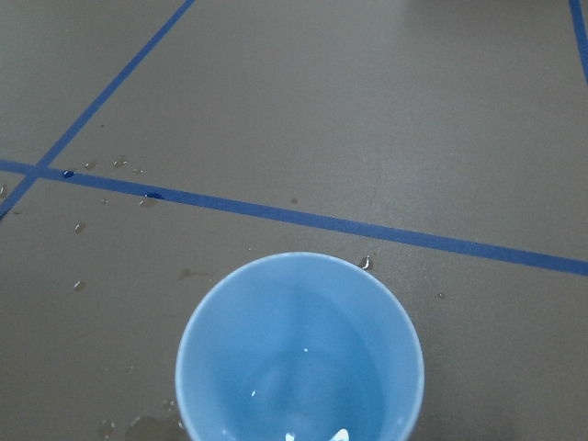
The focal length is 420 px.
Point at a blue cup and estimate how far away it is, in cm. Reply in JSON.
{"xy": [300, 349], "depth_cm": 20.2}
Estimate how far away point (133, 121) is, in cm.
34.1
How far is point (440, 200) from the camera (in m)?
0.276
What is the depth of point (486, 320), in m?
0.225
